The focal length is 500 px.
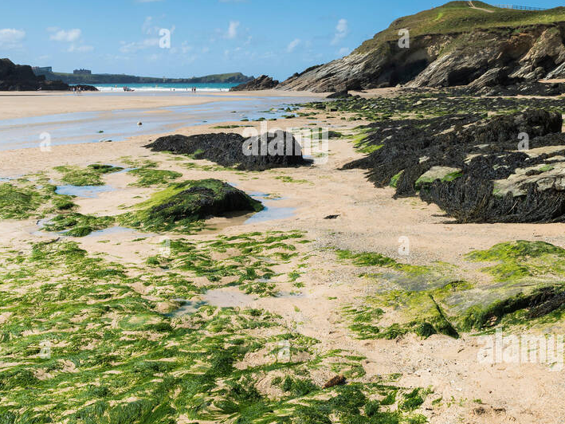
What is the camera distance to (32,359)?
19.3ft

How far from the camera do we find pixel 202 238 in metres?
10.7

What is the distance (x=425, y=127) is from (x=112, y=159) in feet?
48.8

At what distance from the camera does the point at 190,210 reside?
11950 mm

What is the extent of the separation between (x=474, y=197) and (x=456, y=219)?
3.49ft

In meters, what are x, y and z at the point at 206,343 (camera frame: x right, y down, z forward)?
(-0.91, 1.57, 6.17)

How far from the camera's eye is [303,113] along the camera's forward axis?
41375 mm

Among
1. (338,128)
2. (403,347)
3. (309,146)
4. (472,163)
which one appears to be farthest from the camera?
(338,128)

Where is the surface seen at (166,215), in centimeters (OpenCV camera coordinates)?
(-270, 6, 1177)

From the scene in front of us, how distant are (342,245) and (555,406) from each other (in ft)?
17.7

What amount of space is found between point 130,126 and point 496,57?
5738cm

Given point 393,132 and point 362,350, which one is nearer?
point 362,350

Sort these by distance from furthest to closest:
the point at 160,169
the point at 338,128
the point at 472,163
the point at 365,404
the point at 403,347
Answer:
the point at 338,128 > the point at 160,169 > the point at 472,163 > the point at 403,347 > the point at 365,404

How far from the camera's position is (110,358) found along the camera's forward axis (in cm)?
590

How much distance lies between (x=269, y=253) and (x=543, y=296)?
476 cm

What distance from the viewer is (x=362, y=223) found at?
11.2 metres

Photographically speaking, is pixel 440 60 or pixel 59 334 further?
pixel 440 60

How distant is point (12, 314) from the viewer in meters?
6.99

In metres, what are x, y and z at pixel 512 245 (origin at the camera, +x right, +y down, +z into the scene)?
(3.80, 0.54, 8.30)

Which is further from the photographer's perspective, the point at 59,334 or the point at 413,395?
the point at 59,334

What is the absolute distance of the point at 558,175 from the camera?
1106cm

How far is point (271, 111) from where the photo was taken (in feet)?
143

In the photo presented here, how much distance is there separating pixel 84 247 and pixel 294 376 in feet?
20.7
